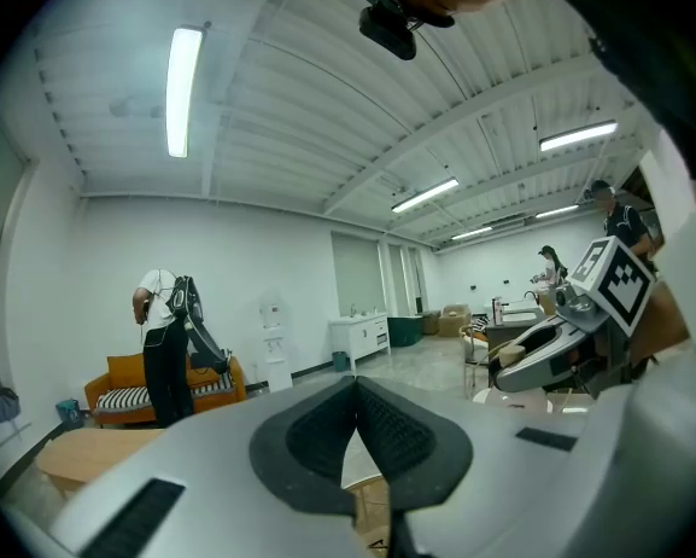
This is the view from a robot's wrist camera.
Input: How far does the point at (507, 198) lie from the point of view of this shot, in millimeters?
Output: About 3188mm.
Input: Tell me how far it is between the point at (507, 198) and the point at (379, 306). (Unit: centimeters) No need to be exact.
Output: About 394cm.
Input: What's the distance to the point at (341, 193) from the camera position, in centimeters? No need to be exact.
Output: About 275cm.
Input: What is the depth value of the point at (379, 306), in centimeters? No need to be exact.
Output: About 409cm.
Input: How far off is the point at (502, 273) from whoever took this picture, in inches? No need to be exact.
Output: About 180in.
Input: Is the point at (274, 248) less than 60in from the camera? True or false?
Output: False.
